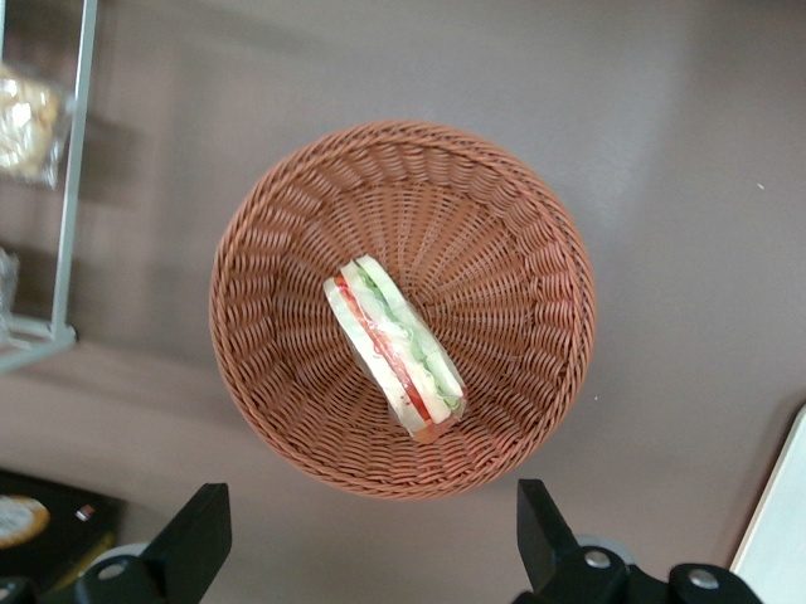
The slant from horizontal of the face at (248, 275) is 62°.
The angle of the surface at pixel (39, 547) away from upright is 2°.
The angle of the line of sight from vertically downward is 9°.
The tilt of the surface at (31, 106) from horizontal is 19°.
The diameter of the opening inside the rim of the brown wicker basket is 27.3 centimetres.
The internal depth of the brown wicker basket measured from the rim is 4.4 centimetres.
